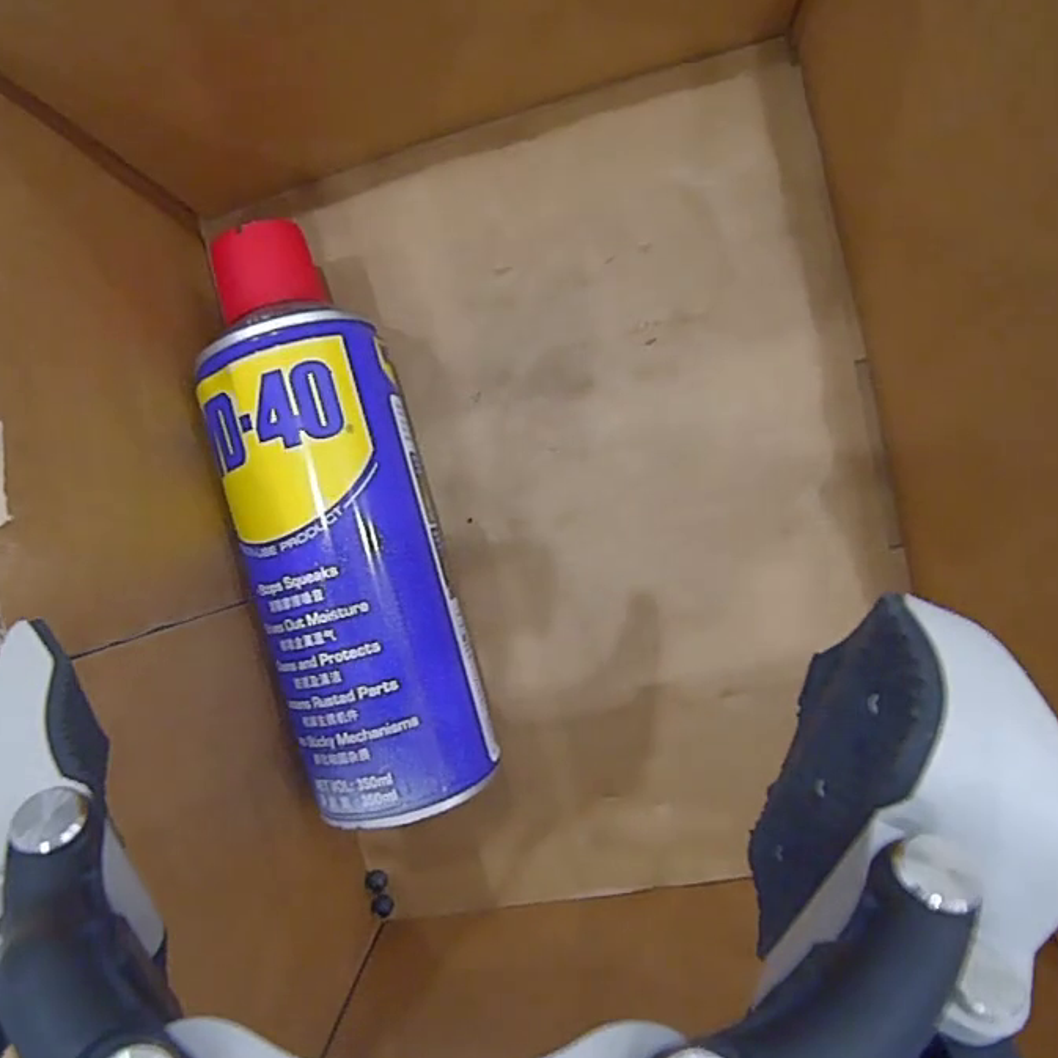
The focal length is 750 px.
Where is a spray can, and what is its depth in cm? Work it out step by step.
Location: (337, 543)
Edges: (251, 223), (416, 821)
Span in the image = √((416 - 251)² + (821 - 223)²) = 620 px
True span ≈ 19.4 cm
Distance from the camera = focal length × true span / span in the image = 750 × 19.4 / 620 = 23.5 cm
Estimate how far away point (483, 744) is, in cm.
24.4
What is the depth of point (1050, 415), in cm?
15.7
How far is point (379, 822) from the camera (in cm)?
23.2
